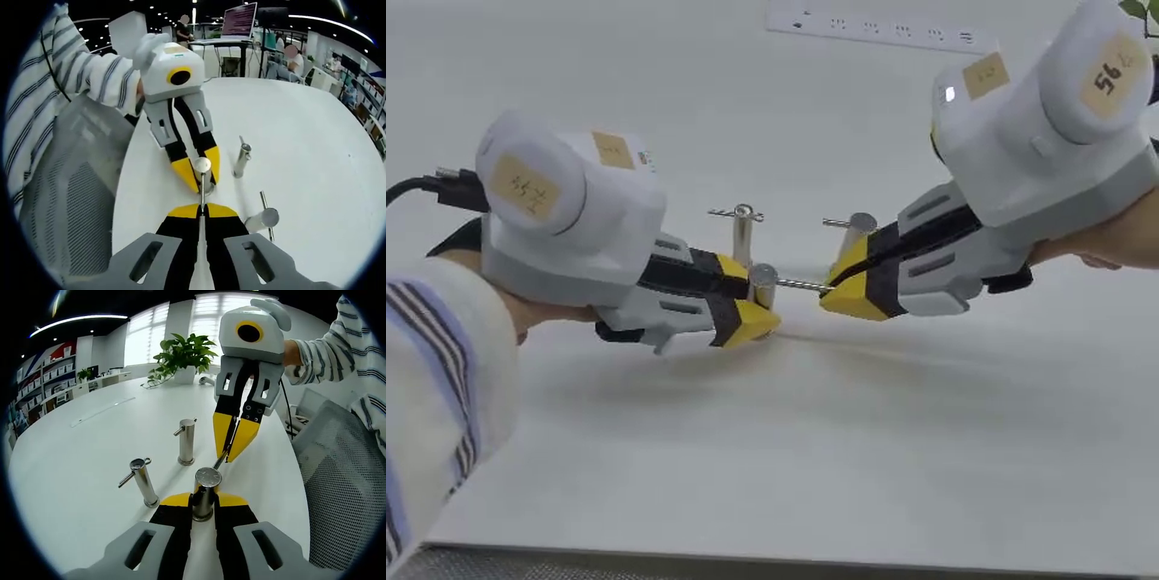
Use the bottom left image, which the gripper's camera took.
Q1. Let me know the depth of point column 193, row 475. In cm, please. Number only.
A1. 16.8

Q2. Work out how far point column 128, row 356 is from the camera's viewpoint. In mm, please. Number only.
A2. 2796

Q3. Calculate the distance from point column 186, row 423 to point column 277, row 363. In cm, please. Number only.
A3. 13.7

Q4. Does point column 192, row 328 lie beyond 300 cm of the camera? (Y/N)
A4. N

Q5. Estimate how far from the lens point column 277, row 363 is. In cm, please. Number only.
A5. 11.5

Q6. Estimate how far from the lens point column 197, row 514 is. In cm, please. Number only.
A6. 11.0

